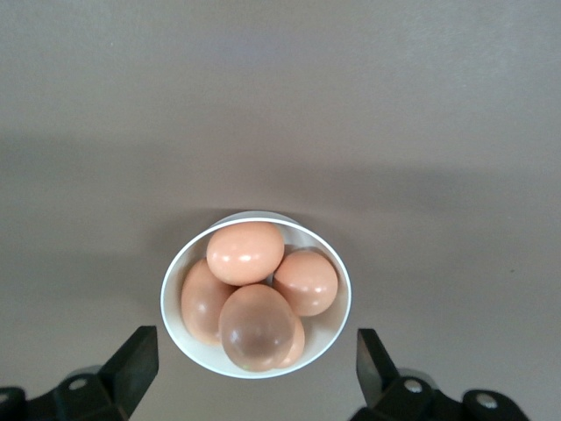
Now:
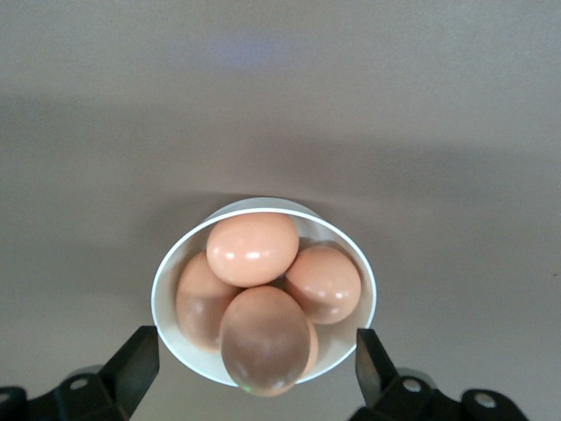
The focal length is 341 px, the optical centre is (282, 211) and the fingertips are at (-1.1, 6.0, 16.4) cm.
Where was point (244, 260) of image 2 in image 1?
[238, 262]
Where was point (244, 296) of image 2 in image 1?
[239, 293]
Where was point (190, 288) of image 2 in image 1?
[193, 289]
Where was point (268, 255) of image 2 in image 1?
[258, 258]
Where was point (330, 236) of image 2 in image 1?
[311, 242]
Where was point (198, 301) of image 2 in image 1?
[200, 300]
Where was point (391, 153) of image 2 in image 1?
[362, 170]
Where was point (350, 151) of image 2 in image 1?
[326, 170]
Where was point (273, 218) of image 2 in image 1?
[262, 227]
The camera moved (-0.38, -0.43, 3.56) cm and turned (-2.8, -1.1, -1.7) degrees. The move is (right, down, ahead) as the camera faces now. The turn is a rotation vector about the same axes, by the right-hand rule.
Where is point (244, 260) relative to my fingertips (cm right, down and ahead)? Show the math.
Same point in image 1: (238, 262)
Lens distortion: small
Corrected for the turn = (238, 262) rotated by (2.8, 1.1, 1.7) degrees = (244, 244)
Parallax in y = 244 - 260 = -16 px
Pixels from centre = 244 - 211 = 33 px
Depth = (focal length * move down - pixels from centre * move ahead) / parallax = (341 * (-0.43) - 33 * 3.56) / (-16) = (-146.63 - 117.48) / (-16) = -264.11 / (-16) = 16.5 cm
Right of the camera = (x - centre x) * depth / focal length = (244 - 282) * 16.5 / 341 = -1.8 cm
Down from the camera = (y - centre y) * depth / focal length = (260 - 211) * 16.5 / 341 = 2.4 cm
From the fingertips = (right, down, depth) - fingertips = (-1.8, 2.4, 16.5) - (-1.1, 6.0, 16.4) = (-0.7, -3.6, 0.1) cm
Would closing now pinch that exact spot? no
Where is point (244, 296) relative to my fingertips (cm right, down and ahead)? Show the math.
Same point in image 1: (239, 293)
Lens distortion: small
Corrected for the turn = (239, 293) rotated by (2.8, 1.1, 1.7) degrees = (244, 274)
Parallax in y = 274 - 296 = -22 px
Pixels from centre = 274 - 211 = 63 px
Depth = (focal length * move down - pixels from centre * move ahead) / parallax = (341 * (-0.43) - 63 * 3.56) / (-22) = (-146.63 - 224.28) / (-22) = -370.91 / (-22) = 16.9 cm
Right of the camera = (x - centre x) * depth / focal length = (244 - 282) * 16.9 / 341 = -1.9 cm
Down from the camera = (y - centre y) * depth / focal length = (296 - 211) * 16.9 / 341 = 4.2 cm
From the fingertips = (right, down, depth) - fingertips = (-1.9, 4.2, 16.9) - (-1.1, 6.0, 16.4) = (-0.8, -1.8, 0.5) cm
Would closing now pinch that exact spot? maybe
